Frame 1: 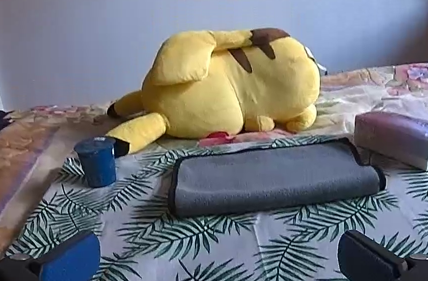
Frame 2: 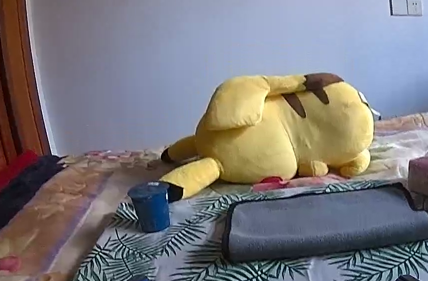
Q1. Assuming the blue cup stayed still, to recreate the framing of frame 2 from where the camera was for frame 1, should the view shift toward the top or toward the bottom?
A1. toward the top

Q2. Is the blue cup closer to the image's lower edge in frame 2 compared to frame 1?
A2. yes

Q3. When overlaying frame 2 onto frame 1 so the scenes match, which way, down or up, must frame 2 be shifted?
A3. up

